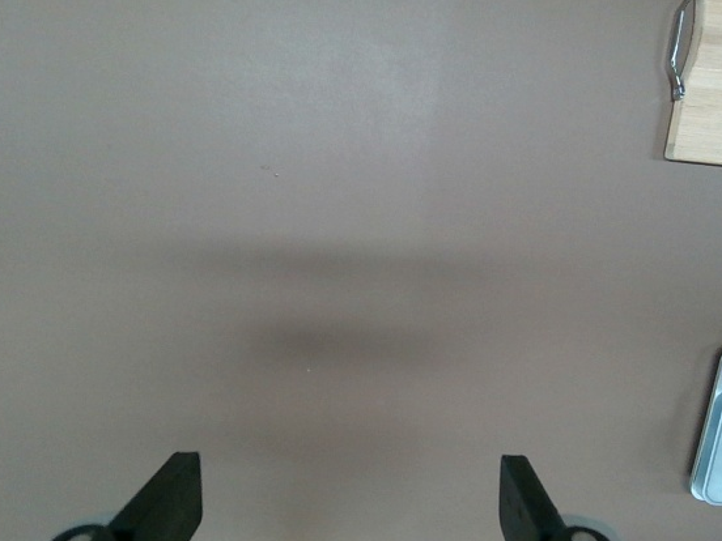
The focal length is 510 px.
Is the distance from the camera to the point at (317, 510) greater than the distance to the point at (389, 84)? True or false?
True
1000 millimeters: is the point at (441, 212) farther than that from the camera? True or false?
False
Less than 650 millimeters between the lens and the point at (415, 67)? True or false?
True
What's the distance to the point at (20, 15) from the camera position (millimeters)?
476 millimeters
What's the depth of the point at (8, 226) in this frame (millimeters)?
518 millimeters
The point at (372, 278) is less than 1300 millimeters from camera, true? True or false?
True
Find the real distance, not the image one, between the point at (8, 226) and the point at (441, 212). [millimeters]
435 millimeters
